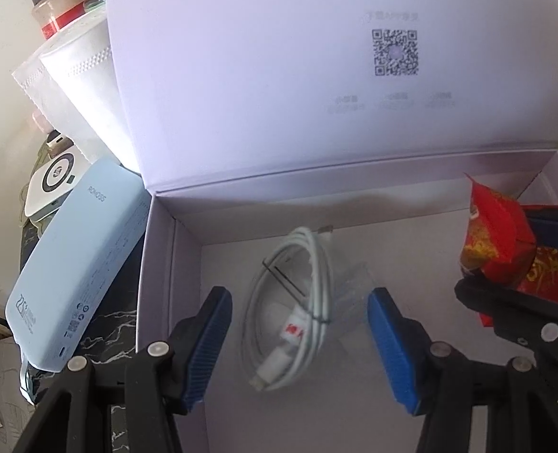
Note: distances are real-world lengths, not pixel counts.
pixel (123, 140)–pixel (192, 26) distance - 3.3 inches
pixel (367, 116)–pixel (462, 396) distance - 4.0 inches
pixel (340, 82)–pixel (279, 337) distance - 4.7 inches
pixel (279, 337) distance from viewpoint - 5.6 inches
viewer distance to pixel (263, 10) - 3.3 inches
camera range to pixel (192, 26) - 3.4 inches
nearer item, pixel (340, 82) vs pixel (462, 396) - Pixel (462, 396)
